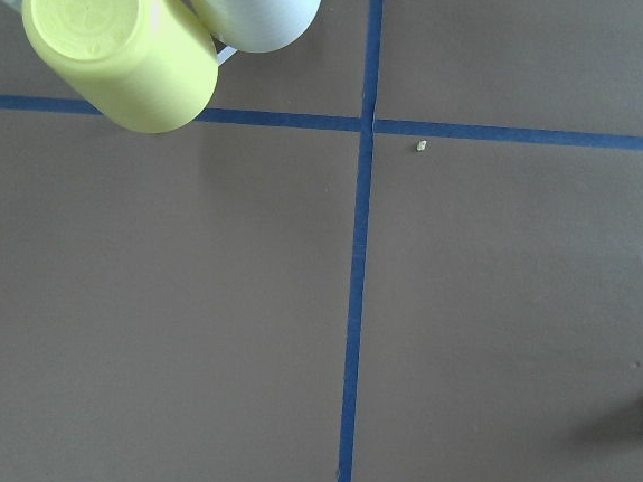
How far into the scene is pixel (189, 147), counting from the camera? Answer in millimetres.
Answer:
372 mm
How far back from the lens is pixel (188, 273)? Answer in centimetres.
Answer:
37.4 cm
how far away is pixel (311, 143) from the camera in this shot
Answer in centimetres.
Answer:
37.0 cm
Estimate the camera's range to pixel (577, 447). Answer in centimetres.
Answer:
37.1 cm
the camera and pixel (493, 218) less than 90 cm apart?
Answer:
Yes
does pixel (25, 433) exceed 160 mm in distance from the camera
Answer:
Yes
